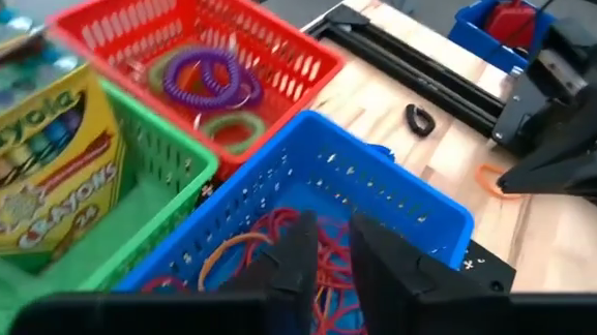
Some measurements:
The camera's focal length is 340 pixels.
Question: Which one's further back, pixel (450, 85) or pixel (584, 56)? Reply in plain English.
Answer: Probably pixel (450, 85).

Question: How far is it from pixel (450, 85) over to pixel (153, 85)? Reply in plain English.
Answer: About 46.4 cm apart.

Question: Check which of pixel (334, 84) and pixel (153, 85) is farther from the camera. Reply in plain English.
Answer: My answer is pixel (334, 84).

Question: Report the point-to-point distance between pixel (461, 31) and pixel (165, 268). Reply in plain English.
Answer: I get 188.5 cm.

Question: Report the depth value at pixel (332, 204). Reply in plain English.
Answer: It's 22.3 cm away.

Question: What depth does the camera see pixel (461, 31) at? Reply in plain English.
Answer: 165.1 cm, roughly.

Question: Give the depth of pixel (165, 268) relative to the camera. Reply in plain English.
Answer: The depth is 14.4 cm.

